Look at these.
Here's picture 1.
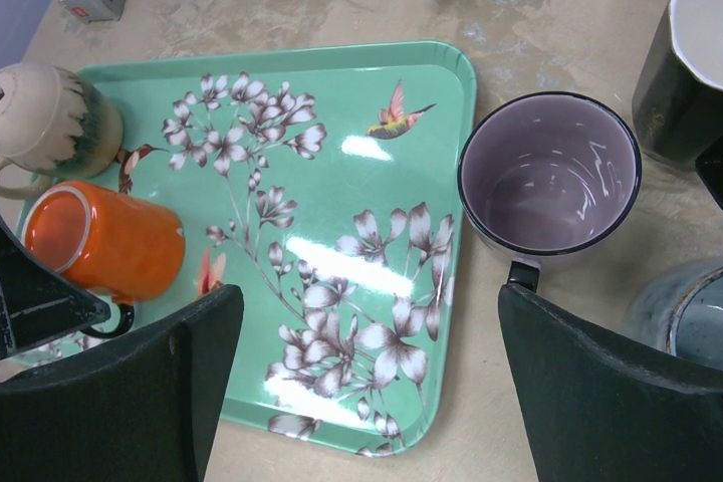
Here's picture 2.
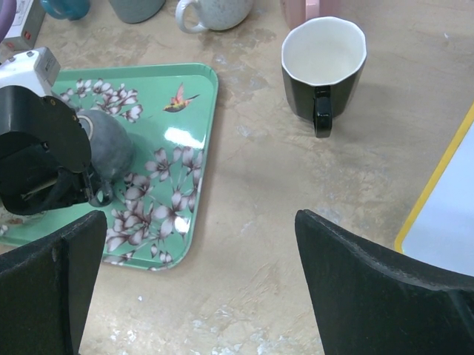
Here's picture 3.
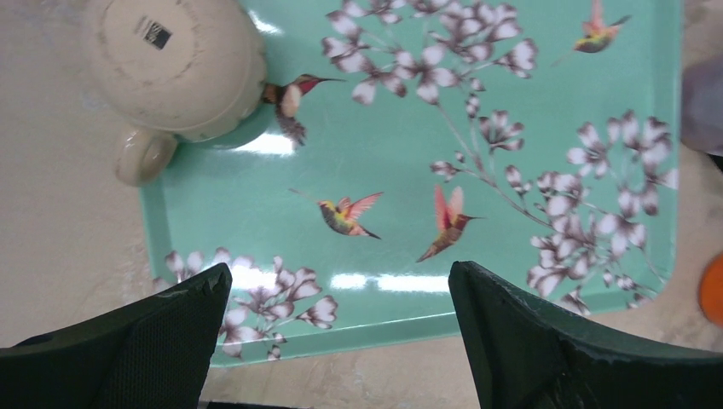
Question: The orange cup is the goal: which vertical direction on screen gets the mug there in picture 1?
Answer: down

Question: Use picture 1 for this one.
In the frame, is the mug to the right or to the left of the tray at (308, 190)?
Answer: left

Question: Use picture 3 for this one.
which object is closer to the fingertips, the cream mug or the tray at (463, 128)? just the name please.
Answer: cream mug

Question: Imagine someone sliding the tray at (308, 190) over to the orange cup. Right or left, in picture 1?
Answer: left

